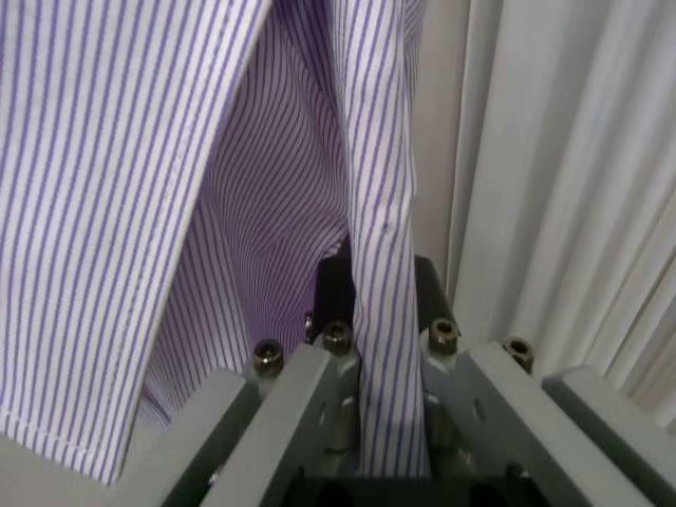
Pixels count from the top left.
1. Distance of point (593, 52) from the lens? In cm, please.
roughly 37.1 cm
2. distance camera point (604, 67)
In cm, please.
roughly 37.1 cm
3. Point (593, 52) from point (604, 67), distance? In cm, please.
roughly 1.8 cm
